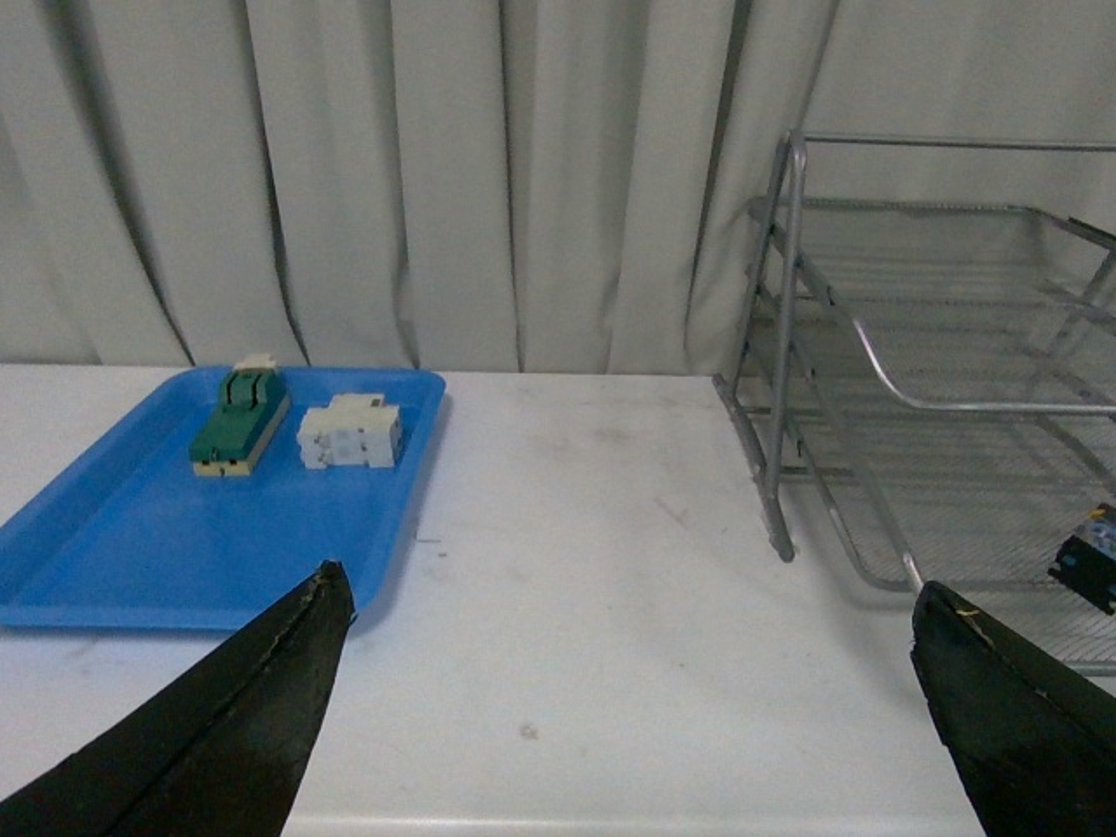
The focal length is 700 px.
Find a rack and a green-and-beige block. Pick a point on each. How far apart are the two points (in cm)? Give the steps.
Rack: at (776, 349), depth ≈ 51.0 cm
Green-and-beige block: at (238, 419), depth ≈ 58.9 cm
Offset across the image ≈ 43.5 cm
Depth offset = 58.9 − 51.0 = 7.9 cm
Distance = √(offset across the image² + depth offset²) = √(43.5² + 7.9²) = 44.2 cm
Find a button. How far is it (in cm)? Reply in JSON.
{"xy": [1092, 558], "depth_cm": 34.9}
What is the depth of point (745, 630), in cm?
43.9
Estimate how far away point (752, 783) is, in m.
0.350
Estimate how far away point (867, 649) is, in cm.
42.6
